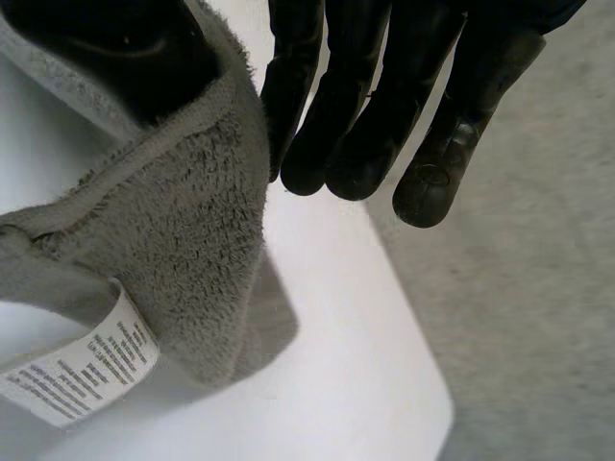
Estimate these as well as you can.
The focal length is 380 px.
(1) depth check: point [285, 376] vs point [598, 128], which is farther
Solution: point [598, 128]
(2) How far is point [614, 87] from where the picture was taken? Give it in inches. No need to be exact. Digits only.
Solution: 21
(3) At what distance from the camera does point [142, 392] appear? Give it in inches. No need to be exact. Digits only.
Solution: 11
